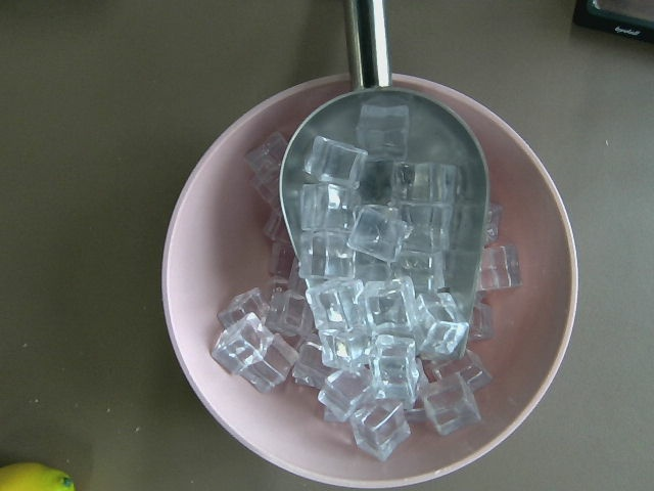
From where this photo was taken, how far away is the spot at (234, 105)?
32.6 centimeters
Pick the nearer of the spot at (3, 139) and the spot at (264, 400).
the spot at (264, 400)
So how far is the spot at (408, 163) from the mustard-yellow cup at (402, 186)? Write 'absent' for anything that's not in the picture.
absent
